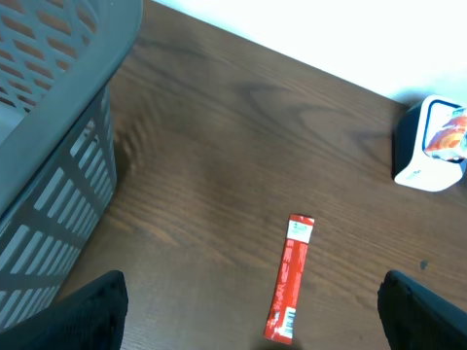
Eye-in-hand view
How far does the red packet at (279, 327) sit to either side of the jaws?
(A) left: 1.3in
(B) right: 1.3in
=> B
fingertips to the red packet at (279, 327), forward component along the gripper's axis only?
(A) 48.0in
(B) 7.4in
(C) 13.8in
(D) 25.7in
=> B
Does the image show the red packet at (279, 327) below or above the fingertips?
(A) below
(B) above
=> A
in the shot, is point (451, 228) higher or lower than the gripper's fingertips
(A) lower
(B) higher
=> B
